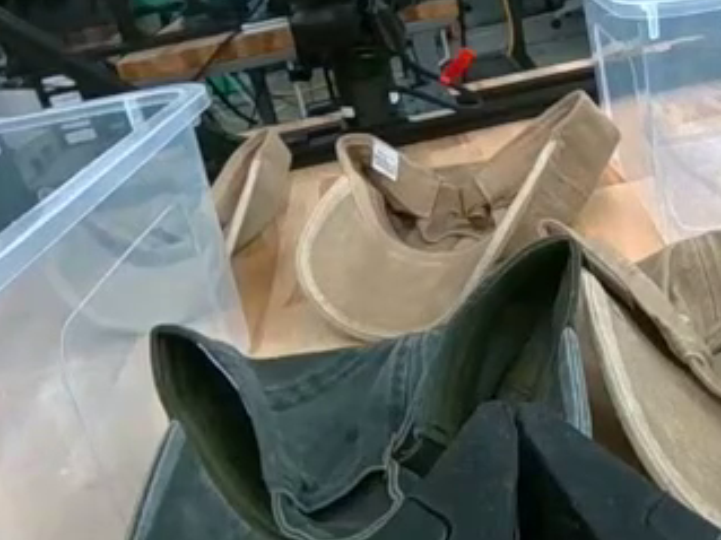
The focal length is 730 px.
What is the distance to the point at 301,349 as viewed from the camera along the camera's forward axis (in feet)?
1.414

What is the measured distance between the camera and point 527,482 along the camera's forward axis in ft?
0.283

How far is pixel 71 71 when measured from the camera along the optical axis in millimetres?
712

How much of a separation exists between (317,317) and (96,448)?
180mm

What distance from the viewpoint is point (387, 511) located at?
28.4 centimetres

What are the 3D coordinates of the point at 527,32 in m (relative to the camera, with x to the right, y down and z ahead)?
(0.874, -1.224, 3.798)

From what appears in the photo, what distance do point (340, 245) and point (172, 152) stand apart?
129mm

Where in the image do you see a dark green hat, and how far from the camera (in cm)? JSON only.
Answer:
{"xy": [349, 457], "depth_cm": 32.5}

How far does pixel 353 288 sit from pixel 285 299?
2.34 inches

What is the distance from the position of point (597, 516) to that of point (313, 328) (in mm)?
387

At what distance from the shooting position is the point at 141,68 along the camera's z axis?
1785mm

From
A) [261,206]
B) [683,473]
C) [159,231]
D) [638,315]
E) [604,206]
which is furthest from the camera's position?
[261,206]

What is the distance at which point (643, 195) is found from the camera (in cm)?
48.7

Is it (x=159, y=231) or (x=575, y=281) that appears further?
(x=159, y=231)

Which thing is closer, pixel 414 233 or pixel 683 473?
pixel 683 473

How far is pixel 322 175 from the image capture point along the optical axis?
2.311ft

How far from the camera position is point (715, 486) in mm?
239

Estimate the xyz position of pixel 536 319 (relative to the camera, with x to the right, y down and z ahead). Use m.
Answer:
(0.067, 0.019, 0.271)
